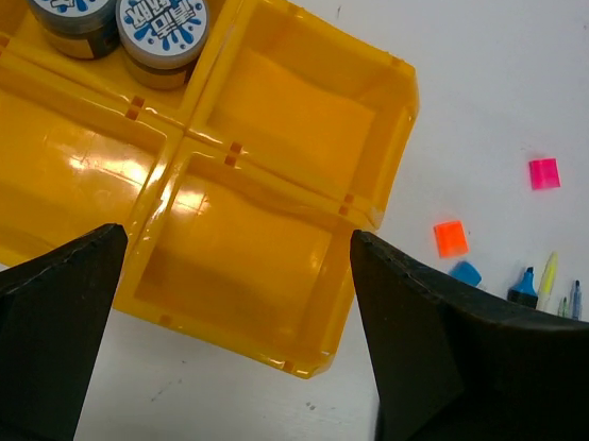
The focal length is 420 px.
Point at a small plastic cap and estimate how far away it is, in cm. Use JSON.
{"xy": [543, 169], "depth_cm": 42.3}
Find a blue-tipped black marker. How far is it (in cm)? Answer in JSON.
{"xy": [522, 294], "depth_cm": 40.1}
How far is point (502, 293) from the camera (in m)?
0.410
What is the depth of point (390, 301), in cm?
10.6
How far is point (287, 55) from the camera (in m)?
0.352
